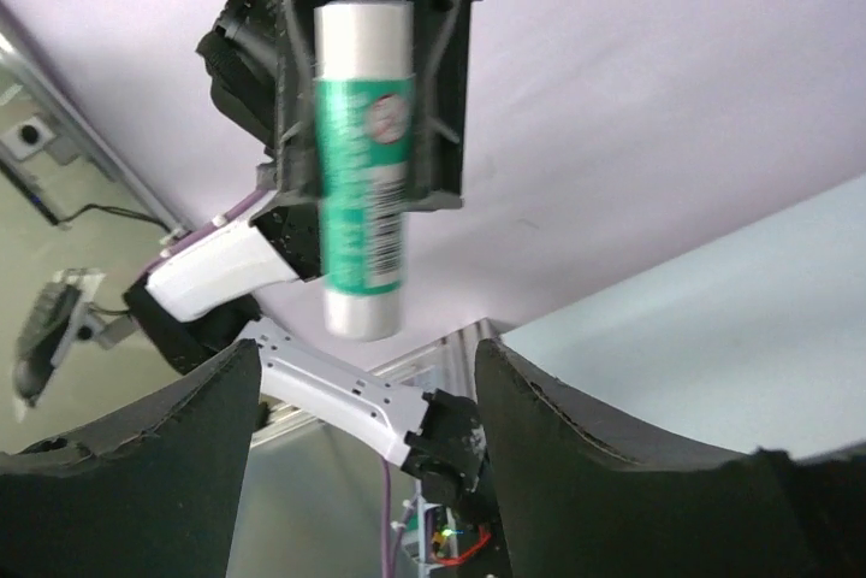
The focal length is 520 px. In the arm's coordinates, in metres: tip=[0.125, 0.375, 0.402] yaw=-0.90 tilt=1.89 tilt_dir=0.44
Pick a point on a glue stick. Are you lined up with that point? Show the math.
Glue stick: at (365, 169)
Spot straight below the gripper: below the picture
Offset right in the picture ~ 0.032 m
Offset up in the picture ~ -0.016 m, after correcting for the viewing angle (in raw pixels, the point is above the landing spot)
Picture right, in the arm's axes = (cos(yaw), sin(yaw)) = (cos(-0.90), sin(-0.90)) = (0.622, -0.783)
Picture up, in the arm's axes = (-sin(yaw), cos(yaw)) = (0.783, 0.622)
Move = offset right * picture right + offset up * picture up = 0.032 * (0.622, -0.783) + (-0.016) * (0.783, 0.622) = (0.007, -0.035) m
Goal = tip + move = (0.125, 0.375) + (0.007, -0.035) = (0.132, 0.340) m
Length of the move = sqrt(0.007**2 + (-0.035)**2) = 0.036 m
Lined up (within 0.02 m)? 0.036 >= 0.02, so no
